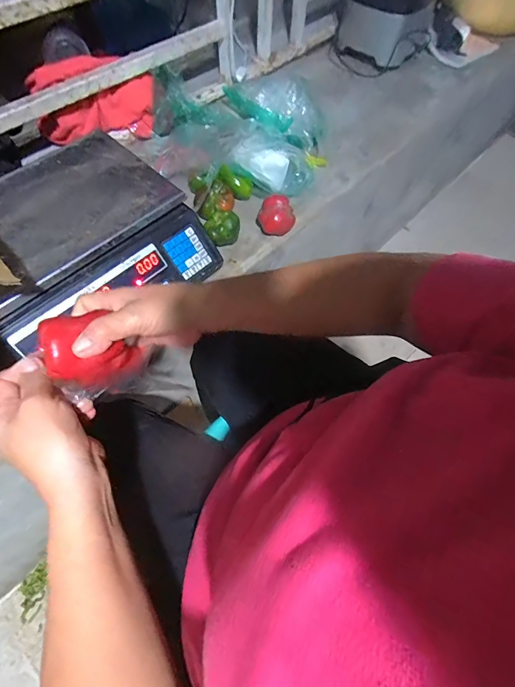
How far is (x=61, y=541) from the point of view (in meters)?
0.25

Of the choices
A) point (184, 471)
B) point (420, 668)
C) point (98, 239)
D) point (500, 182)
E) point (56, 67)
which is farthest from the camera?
point (500, 182)

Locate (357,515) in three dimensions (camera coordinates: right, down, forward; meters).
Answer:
(0.051, 0.088, 0.186)

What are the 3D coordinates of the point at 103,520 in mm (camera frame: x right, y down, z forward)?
(-113, 130, 269)

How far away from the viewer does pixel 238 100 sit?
0.80 meters

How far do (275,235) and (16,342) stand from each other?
44.7 cm

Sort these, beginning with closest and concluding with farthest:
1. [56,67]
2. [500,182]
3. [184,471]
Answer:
1. [184,471]
2. [56,67]
3. [500,182]

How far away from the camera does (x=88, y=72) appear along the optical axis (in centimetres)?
63.6

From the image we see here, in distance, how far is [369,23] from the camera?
887mm

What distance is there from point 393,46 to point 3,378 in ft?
3.68

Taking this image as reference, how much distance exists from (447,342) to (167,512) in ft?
1.05

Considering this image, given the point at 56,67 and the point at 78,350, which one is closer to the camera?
the point at 78,350

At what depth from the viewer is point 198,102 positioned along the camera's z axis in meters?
0.82

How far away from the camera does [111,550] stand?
0.868 ft

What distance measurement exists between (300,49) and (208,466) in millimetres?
1055

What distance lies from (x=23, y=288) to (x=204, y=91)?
0.64 meters

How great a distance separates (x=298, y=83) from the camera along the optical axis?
2.308ft

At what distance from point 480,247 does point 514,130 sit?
0.46m

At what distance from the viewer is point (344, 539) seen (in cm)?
18.0

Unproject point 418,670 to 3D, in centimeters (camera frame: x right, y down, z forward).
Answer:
(5.8, 11.7, 13.1)

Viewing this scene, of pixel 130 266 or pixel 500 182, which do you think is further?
pixel 500 182

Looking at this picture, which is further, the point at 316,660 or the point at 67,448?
the point at 67,448

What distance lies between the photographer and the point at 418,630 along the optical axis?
0.460ft
